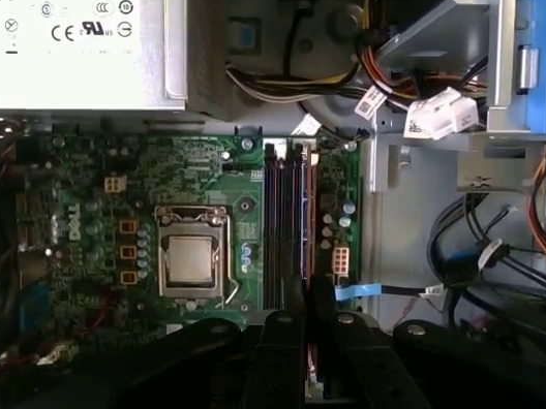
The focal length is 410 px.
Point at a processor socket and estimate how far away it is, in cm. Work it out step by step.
Location: (194, 232)
Opposite edges: (192, 206), (192, 299)
Apparent span = 299 - 206 = 93 px
Actual span ~ 6.7 cm
Distance = focal length * actual span / apparent span = 410 * 6.7 / 93 = 29.5 cm
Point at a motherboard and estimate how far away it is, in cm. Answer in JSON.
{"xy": [162, 232], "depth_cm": 28.5}
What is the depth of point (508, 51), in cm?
13.5
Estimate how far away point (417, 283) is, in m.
0.31
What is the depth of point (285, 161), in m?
0.28
